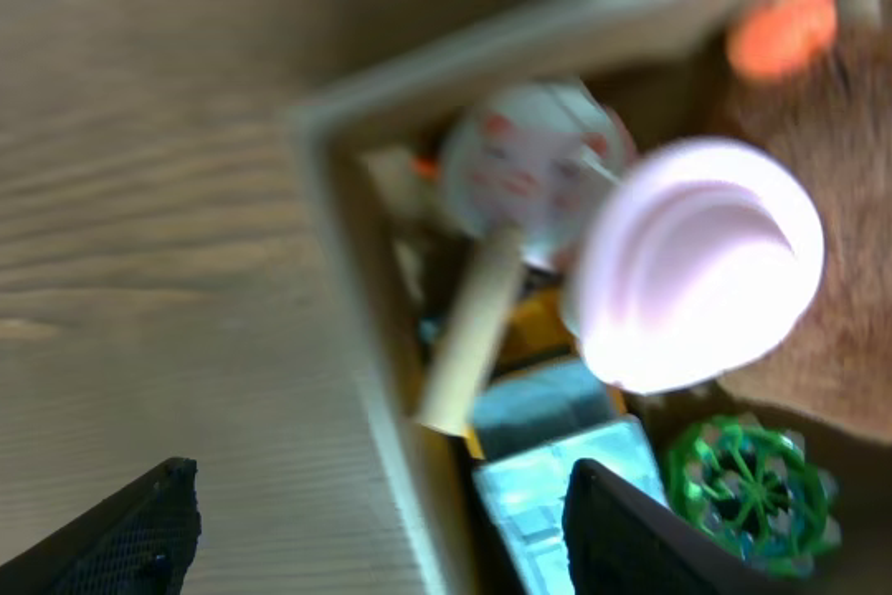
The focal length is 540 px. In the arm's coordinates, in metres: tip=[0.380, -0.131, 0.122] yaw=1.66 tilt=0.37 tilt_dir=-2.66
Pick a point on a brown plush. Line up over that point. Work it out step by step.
Brown plush: at (818, 118)
Going straight down, the gripper lands at: (387, 429)
Offset right in the picture ≈ 0.101 m
Offset up in the picture ≈ 0.076 m
Picture right, in the arm's axes = (cos(yaw), sin(yaw)) = (cos(1.66), sin(1.66)) = (-0.089, 0.996)
Picture up, in the arm's axes = (-sin(yaw), cos(yaw)) = (-0.996, -0.089)
Move = offset right × picture right + offset up × picture up = 0.101 × (-0.089, 0.996) + 0.076 × (-0.996, -0.089) = (-0.085, 0.094) m
Target = tip + move = (0.380, -0.131) + (-0.085, 0.094) = (0.295, -0.037) m
Length of the move = √((-0.085)² + 0.094²) = 0.127 m
Lined up already (within 0.02 m)? 0.127 ≥ 0.02, so no
